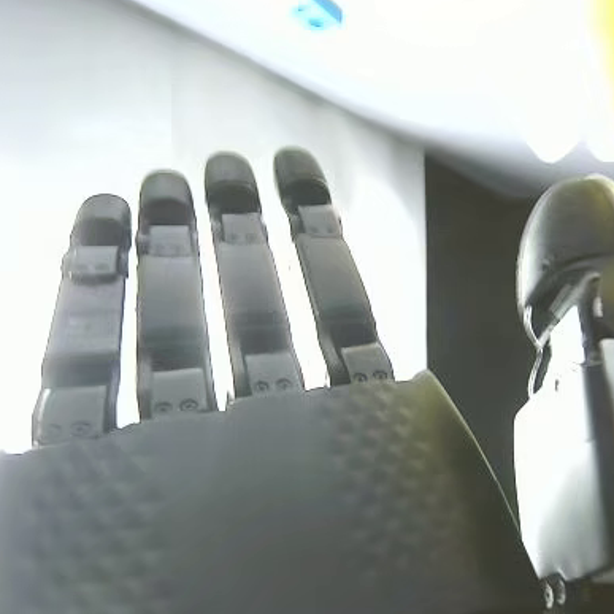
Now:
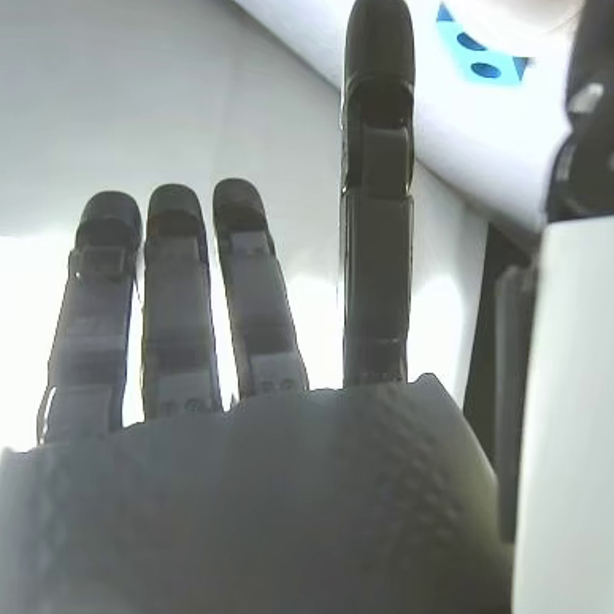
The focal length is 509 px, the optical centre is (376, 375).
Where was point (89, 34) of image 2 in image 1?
[64, 30]
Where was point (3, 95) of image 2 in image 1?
[19, 76]
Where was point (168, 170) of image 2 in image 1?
[133, 116]
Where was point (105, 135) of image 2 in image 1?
[86, 96]
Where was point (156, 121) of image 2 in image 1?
[118, 83]
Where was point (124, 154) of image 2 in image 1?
[101, 107]
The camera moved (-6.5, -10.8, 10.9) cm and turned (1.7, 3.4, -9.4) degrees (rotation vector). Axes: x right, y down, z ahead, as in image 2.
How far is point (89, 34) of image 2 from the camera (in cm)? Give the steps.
In image 1: (64, 30)
Lens distortion: too large to triangulate
Estimated depth ~ 21.7 cm
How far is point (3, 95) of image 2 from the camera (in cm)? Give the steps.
In image 1: (19, 76)
Lens distortion: too large to triangulate
Estimated depth ~ 19.6 cm
